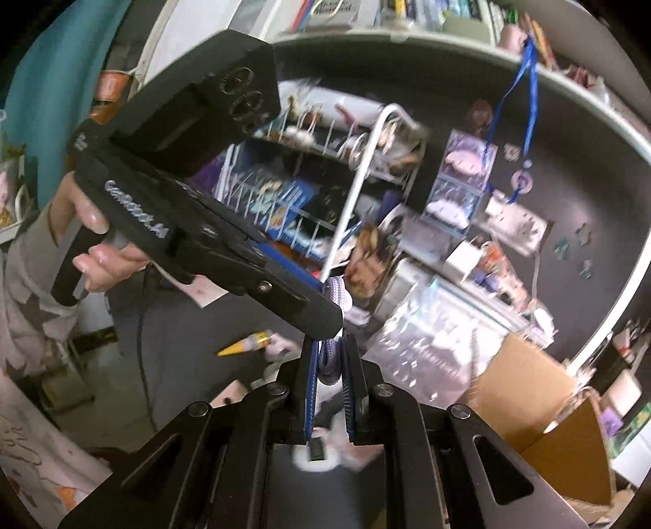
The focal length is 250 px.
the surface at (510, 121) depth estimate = 35.0 cm
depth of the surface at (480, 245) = 37.5 cm
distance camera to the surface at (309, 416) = 7.2 cm
